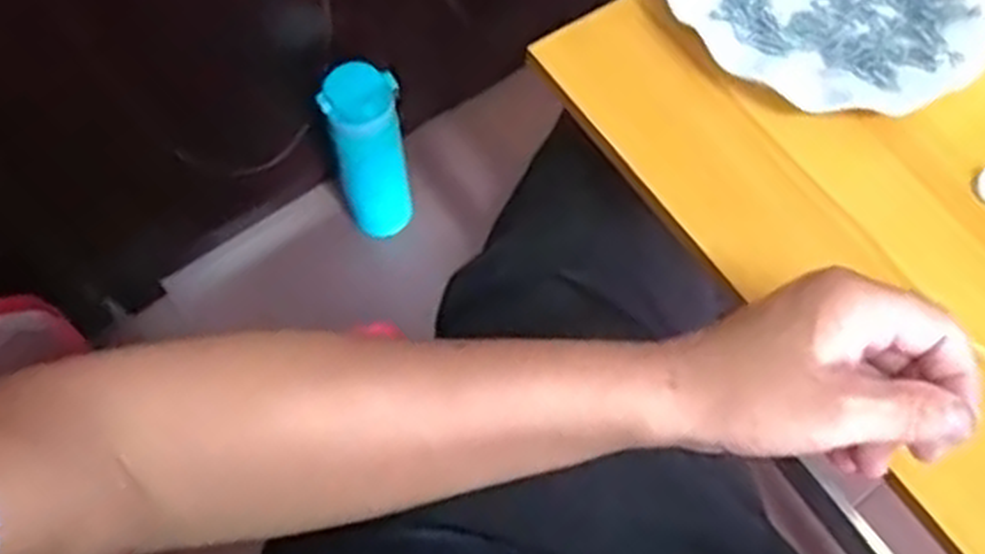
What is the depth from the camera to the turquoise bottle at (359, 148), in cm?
96.7
